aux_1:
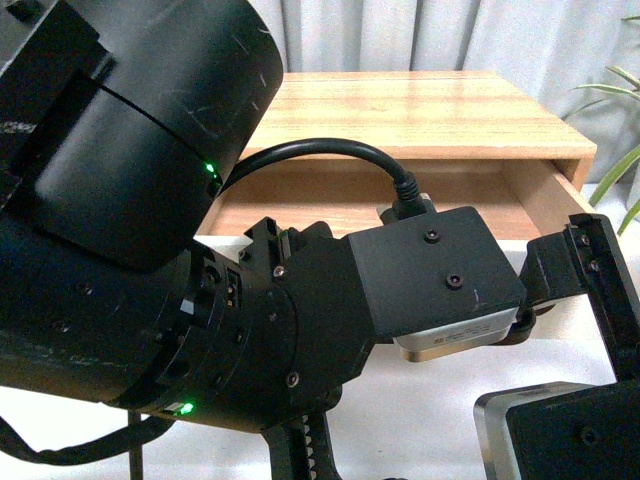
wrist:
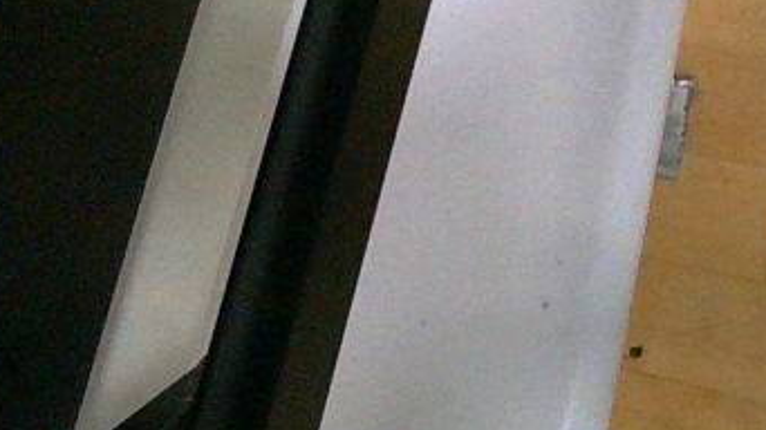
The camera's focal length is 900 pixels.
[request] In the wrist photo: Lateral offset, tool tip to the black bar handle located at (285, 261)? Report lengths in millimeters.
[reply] left 28 millimetres
